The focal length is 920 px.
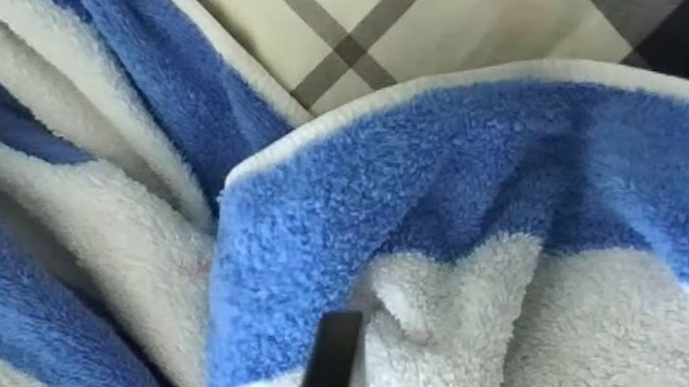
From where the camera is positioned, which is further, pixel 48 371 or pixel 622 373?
pixel 48 371

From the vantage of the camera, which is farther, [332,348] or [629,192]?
[629,192]

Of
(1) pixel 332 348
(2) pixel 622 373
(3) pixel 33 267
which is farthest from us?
(3) pixel 33 267

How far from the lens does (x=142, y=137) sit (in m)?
0.371

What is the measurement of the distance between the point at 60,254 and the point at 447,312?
0.545 feet

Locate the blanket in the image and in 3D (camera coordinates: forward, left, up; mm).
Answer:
(638,356), at (284, -94, -52)

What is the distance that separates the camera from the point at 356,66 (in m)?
0.354

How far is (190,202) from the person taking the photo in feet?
1.230

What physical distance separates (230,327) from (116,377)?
2.20 inches

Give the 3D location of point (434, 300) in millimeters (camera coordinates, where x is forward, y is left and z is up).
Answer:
(302, -30, -36)

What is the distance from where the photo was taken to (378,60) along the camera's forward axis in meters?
0.352

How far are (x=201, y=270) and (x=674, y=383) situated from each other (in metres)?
0.181

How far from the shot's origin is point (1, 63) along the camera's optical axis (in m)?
0.374

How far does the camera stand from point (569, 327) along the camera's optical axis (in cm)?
30.1

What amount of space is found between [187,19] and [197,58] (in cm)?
1.6

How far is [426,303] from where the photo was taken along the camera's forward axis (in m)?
0.300

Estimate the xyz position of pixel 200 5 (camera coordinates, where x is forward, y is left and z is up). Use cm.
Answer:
(35.8, 5.4, 7.1)

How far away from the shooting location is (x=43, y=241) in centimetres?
37.4
